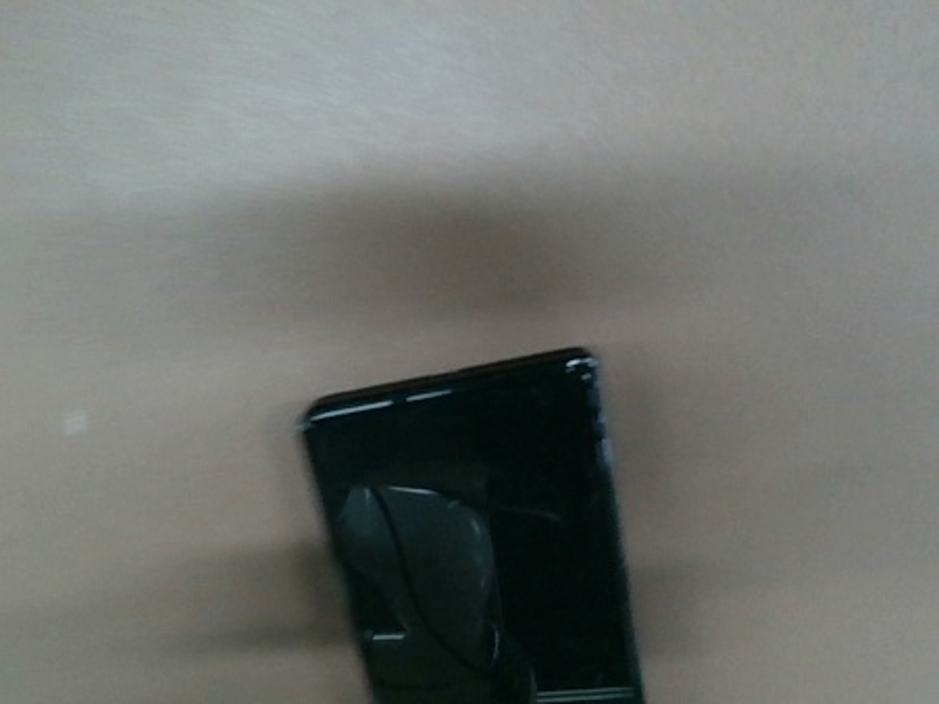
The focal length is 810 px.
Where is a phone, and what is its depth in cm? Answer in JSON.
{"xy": [463, 482], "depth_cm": 19.2}
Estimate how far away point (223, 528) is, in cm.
20.6
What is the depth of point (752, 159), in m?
0.184
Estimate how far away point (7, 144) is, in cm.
17.4
